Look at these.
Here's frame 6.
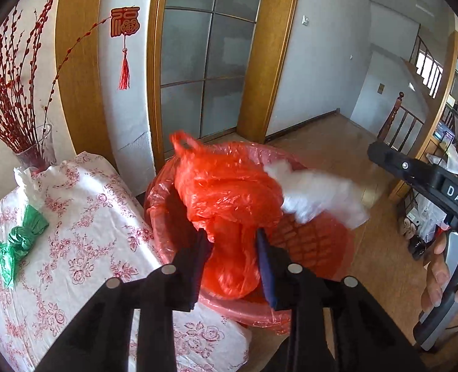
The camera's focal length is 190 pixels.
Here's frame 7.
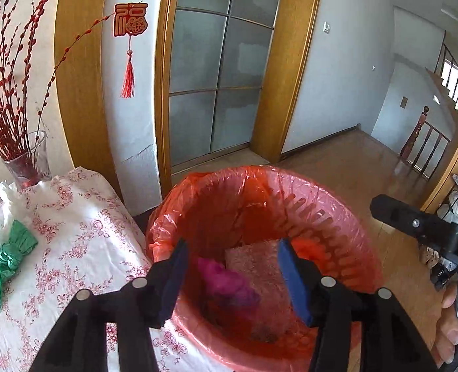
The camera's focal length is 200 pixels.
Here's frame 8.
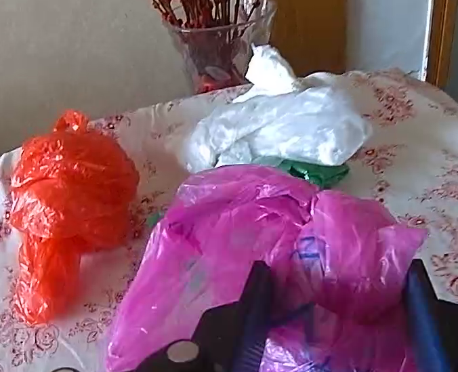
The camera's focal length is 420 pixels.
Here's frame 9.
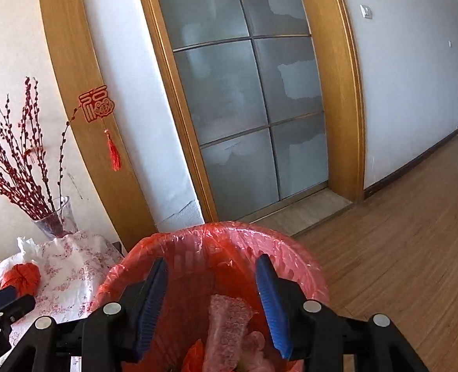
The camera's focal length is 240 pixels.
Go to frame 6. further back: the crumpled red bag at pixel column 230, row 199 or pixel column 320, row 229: Pixel column 320, row 229
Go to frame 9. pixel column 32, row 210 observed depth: 48.3 cm
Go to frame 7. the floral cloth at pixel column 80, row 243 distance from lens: 18.3 cm
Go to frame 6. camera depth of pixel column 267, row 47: 111.2 cm
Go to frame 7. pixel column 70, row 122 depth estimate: 48.9 cm
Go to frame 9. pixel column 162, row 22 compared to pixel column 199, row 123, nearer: Pixel column 162, row 22
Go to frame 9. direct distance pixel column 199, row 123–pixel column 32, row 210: 87.6 cm
